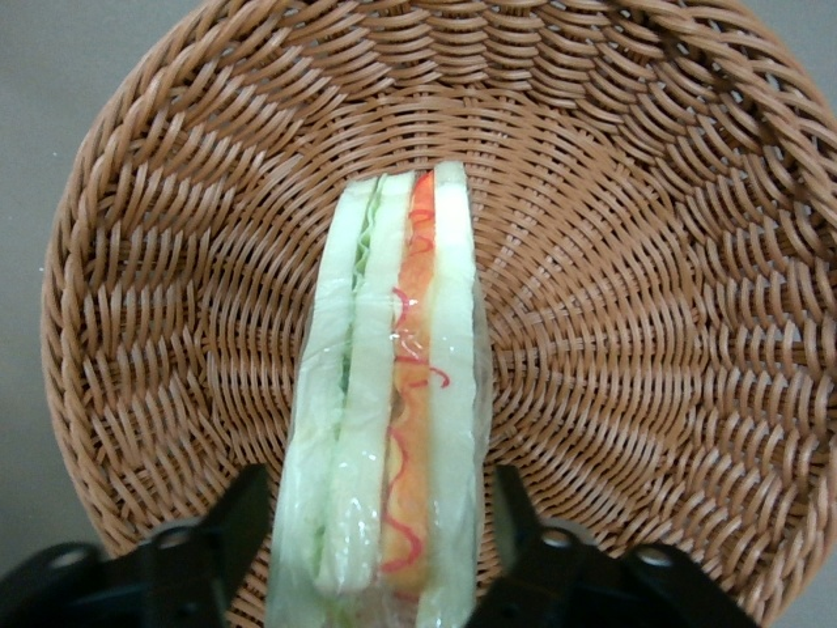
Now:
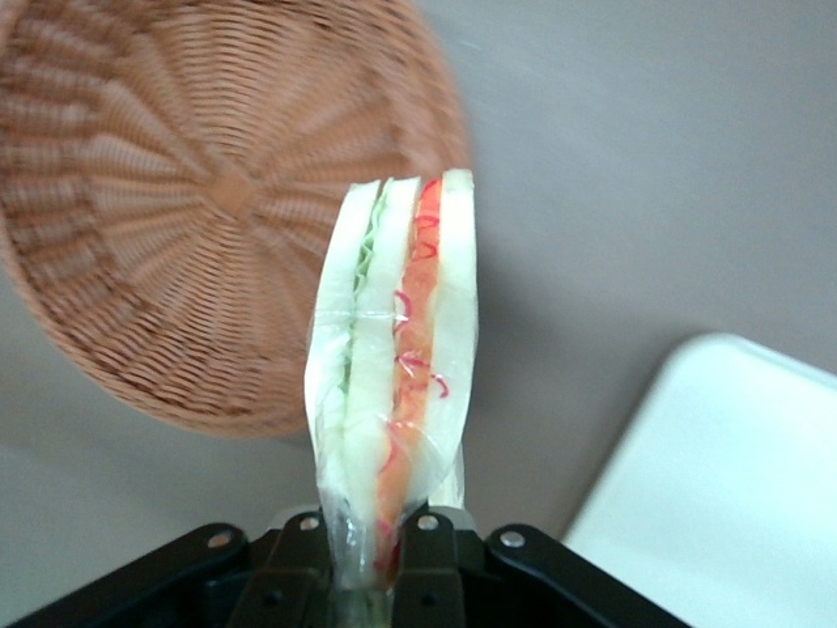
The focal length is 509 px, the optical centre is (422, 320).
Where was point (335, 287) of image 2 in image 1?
moved
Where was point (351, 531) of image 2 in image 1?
moved
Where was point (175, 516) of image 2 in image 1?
out of view
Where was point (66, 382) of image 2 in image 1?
hidden
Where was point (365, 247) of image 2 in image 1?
moved
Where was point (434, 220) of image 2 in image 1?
moved
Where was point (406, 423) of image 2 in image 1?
moved
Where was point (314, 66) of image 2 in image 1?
[611, 212]
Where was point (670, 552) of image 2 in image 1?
out of view
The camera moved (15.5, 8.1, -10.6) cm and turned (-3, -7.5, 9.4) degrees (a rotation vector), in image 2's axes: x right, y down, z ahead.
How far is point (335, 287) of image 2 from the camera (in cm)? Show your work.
Same point in image 1: it moved, so can't triangulate
Depth by eye ≈ 14.8 cm
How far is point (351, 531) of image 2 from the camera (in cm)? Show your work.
Same point in image 1: it moved, so can't triangulate
Depth by eye ≈ 11.6 cm
